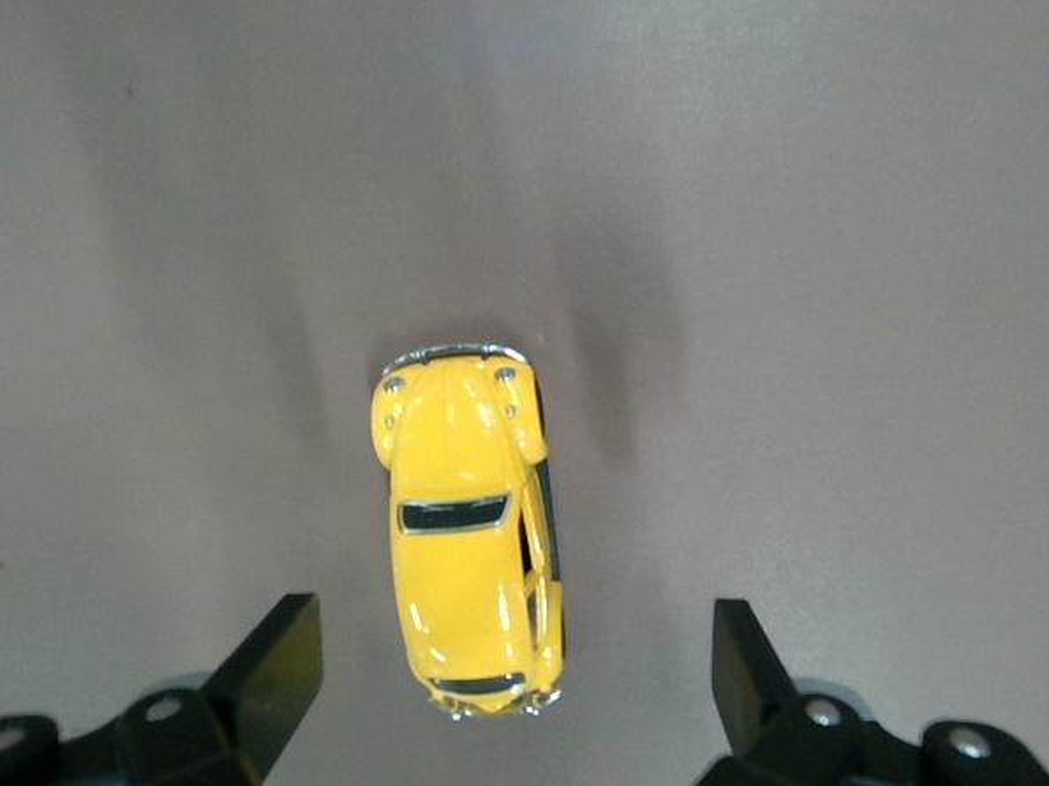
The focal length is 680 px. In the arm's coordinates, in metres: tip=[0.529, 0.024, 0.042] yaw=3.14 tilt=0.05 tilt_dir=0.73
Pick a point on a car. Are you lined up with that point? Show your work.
Car: pixel (468, 520)
Going straight down, the gripper lands at: (527, 591)
Error right in the picture ≈ -0.014 m
Error up in the picture ≈ 0.019 m
Picture right, in the arm's axes = (cos(yaw), sin(yaw)) = (cos(3.14), sin(3.14)) = (-1.000, 0.002)
Picture up, in the arm's axes = (-sin(yaw), cos(yaw)) = (-0.002, -1.000)
Move = error right · picture right + error up · picture up = -0.014 · (-1.000, 0.002) + 0.019 · (-0.002, -1.000) = (0.014, -0.019) m
New position = tip + move = (0.529, 0.024) + (0.014, -0.019) = (0.543, 0.005) m
Distance to move = √(0.014² + (-0.019)²) = 0.024 m
Lined up (within 0.02 m)? 0.024 ≥ 0.02, so no
